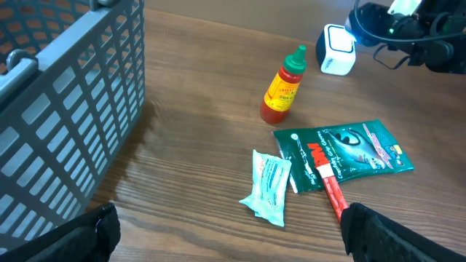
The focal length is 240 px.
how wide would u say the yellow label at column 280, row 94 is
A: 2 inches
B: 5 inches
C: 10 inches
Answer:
A: 2 inches
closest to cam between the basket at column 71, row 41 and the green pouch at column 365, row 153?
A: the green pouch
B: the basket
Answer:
B: the basket
